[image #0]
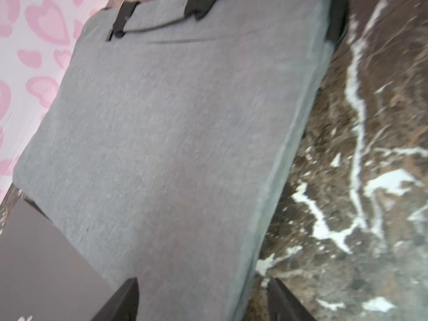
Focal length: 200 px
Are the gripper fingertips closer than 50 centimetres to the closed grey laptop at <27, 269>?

Yes

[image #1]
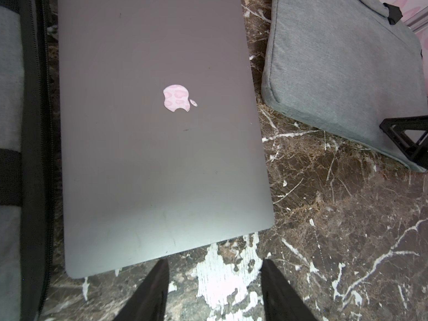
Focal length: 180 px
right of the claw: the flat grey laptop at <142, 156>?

No

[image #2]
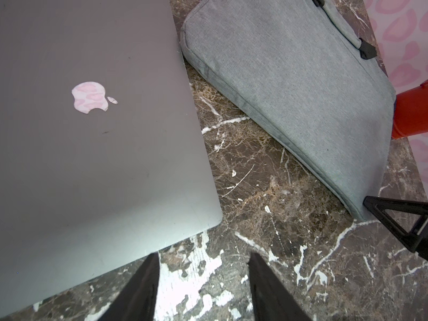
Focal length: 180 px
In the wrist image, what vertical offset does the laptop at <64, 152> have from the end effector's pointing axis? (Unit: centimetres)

Up: 2.1 centimetres

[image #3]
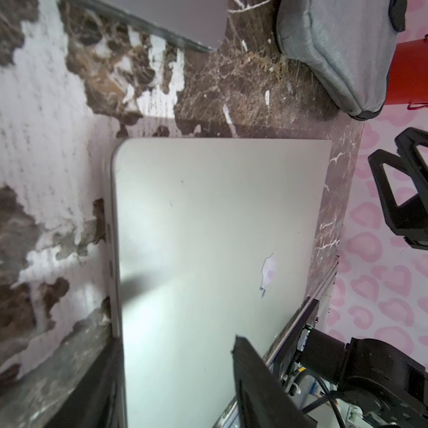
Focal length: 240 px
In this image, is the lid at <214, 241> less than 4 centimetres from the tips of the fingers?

No

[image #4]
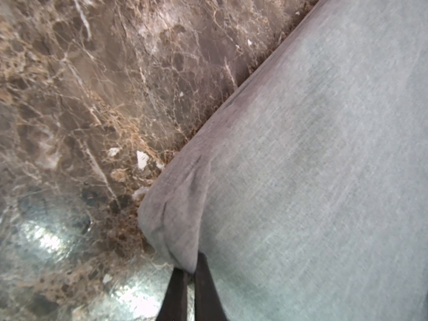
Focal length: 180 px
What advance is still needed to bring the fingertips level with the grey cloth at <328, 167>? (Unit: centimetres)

4.1 centimetres

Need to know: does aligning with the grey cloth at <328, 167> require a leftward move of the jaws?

No

